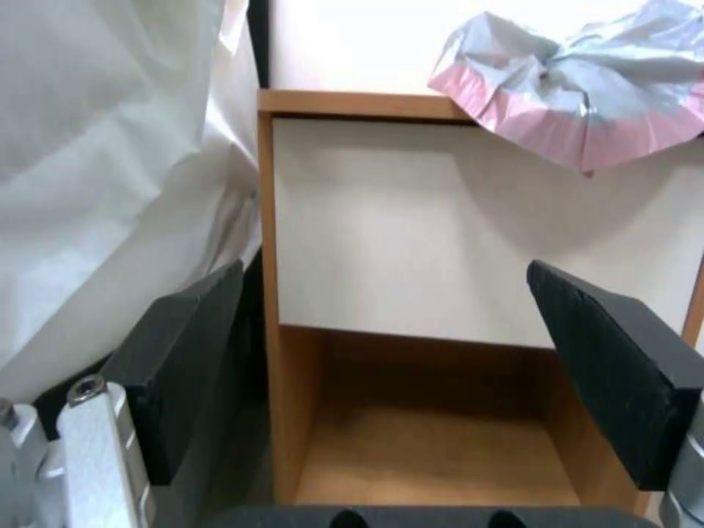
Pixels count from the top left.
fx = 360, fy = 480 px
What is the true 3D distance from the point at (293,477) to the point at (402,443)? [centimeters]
17.7 centimetres
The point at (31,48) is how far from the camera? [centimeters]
11.8 centimetres
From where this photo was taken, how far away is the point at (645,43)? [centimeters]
27.3 centimetres
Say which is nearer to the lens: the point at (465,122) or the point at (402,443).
The point at (465,122)
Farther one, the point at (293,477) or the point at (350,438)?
The point at (350,438)
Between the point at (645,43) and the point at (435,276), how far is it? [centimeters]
20.8 centimetres
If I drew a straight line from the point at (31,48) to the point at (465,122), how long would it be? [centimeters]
25.8 centimetres
